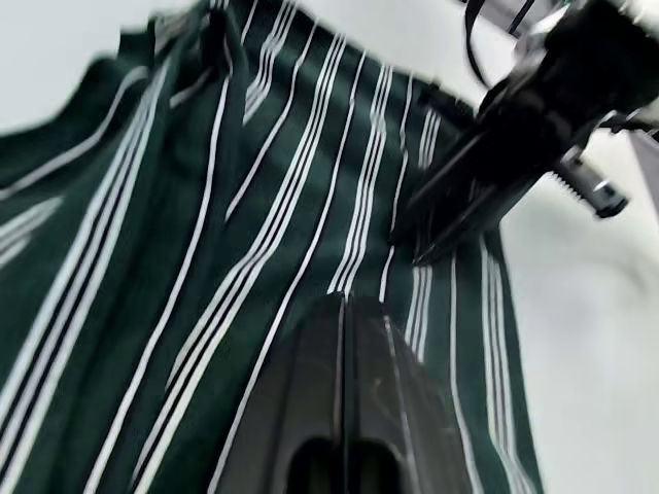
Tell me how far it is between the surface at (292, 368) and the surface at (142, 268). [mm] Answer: 74 millimeters
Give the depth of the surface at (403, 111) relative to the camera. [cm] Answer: 22.4 centimeters
